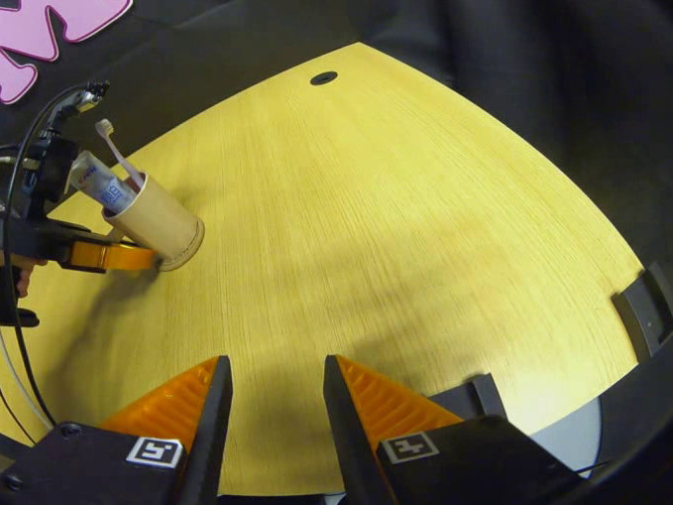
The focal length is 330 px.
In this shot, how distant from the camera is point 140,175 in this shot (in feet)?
0.993

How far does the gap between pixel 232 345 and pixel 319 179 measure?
8.98 inches

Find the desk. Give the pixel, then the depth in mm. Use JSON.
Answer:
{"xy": [407, 254], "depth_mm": 273}

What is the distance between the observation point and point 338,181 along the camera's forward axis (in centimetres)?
35.1

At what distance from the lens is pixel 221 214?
38.5 cm

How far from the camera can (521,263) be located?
0.232 meters

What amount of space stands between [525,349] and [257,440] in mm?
219

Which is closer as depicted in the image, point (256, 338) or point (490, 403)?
point (490, 403)

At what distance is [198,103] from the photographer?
1.880 ft

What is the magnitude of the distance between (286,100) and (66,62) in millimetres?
461

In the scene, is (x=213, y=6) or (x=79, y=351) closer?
(x=79, y=351)

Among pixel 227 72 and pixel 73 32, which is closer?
pixel 73 32

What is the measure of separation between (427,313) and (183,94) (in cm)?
65.1

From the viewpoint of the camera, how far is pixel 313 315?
0.270 metres

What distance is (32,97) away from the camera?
0.344m

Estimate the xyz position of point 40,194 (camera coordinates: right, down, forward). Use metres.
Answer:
(-0.281, -0.057, 0.202)

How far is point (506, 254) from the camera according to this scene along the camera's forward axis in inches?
9.46

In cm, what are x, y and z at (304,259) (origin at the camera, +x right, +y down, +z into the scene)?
(-3.0, 0.8, 30.6)
